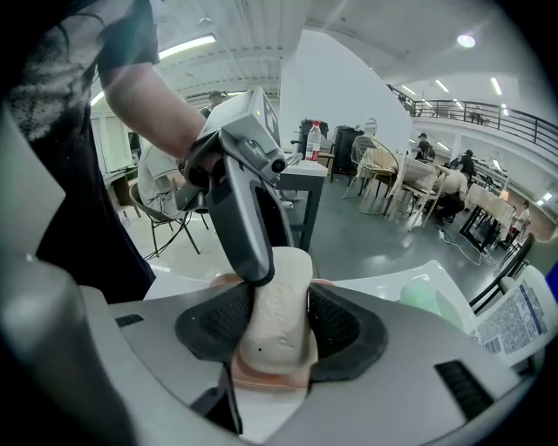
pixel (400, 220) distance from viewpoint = 119 centimetres
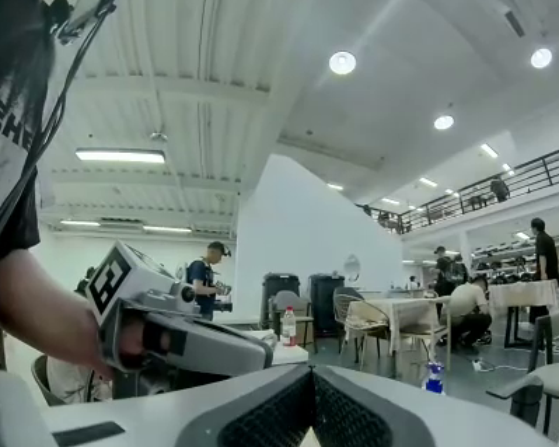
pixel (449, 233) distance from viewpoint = 501 centimetres
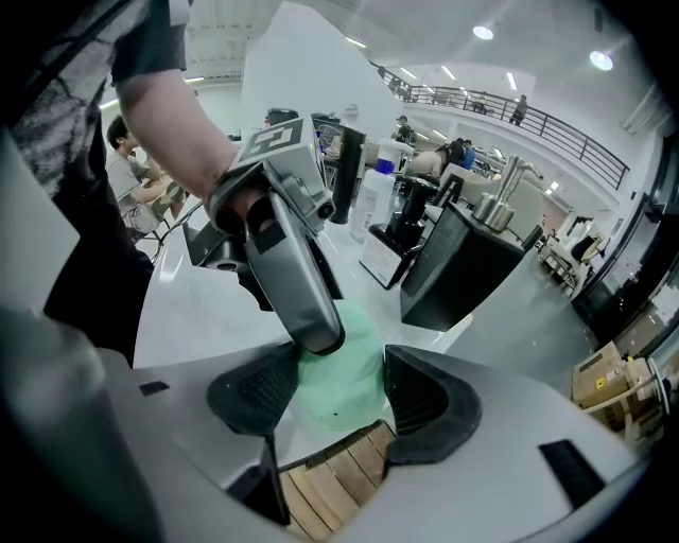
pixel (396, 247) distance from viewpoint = 19 centimetres
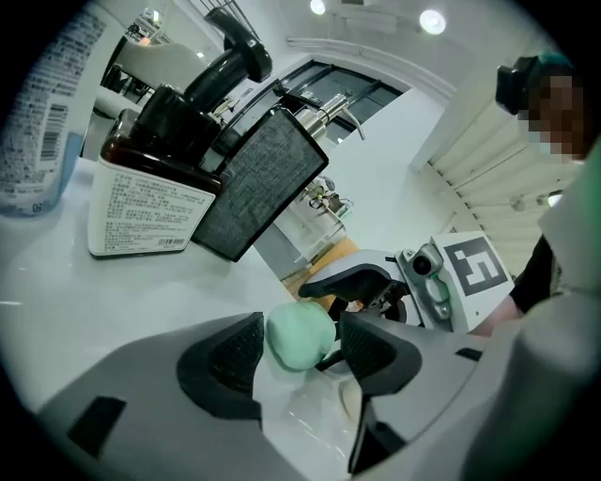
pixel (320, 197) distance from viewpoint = 153 centimetres
